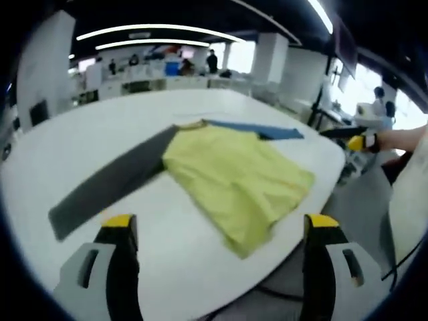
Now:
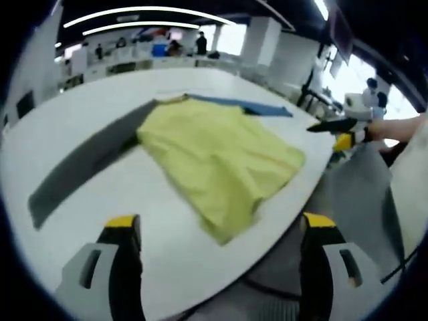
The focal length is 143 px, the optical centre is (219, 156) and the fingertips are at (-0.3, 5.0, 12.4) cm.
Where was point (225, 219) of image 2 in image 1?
[245, 237]
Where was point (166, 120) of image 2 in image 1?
[187, 146]
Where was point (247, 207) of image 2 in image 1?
[263, 226]
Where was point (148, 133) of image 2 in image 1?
[173, 160]
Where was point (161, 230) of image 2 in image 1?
[186, 246]
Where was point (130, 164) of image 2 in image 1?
[157, 189]
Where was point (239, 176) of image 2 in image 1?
[257, 202]
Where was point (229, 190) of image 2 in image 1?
[249, 212]
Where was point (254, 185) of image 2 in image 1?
[270, 209]
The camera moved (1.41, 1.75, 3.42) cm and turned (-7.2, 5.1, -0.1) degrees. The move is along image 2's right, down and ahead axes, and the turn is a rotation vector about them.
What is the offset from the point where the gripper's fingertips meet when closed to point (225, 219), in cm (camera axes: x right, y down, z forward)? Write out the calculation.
Match in image 1: (245, 237)
Lens distortion: too large to triangulate
Depth ≈ 17.5 cm
Right of the camera ≈ 0.8 cm
Down from the camera ≈ 8.3 cm
From the fingertips = (right, down, depth) - fingertips = (0.8, 8.3, 17.5) - (-0.3, 5.0, 12.4) = (1.1, 3.3, 5.1) cm
Would closing now pinch that exact spot? no
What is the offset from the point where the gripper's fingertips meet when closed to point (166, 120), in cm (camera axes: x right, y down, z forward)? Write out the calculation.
Match in image 1: (187, 146)
Lens distortion: small
Corrected for the turn = (187, 146) rotated by (7.2, -5.1, 0.1) degrees = (173, 127)
Parallax in x = 173 - 166 = 7 px, too small to triangulate
Depth ≈ 31.2 cm
Right of the camera ≈ -12.3 cm
Down from the camera ≈ -8.5 cm
From the fingertips = (right, down, depth) - fingertips = (-12.3, -8.5, 31.2) - (-0.3, 5.0, 12.4) = (-12.0, -13.5, 18.8) cm
Would closing now pinch that exact spot? no
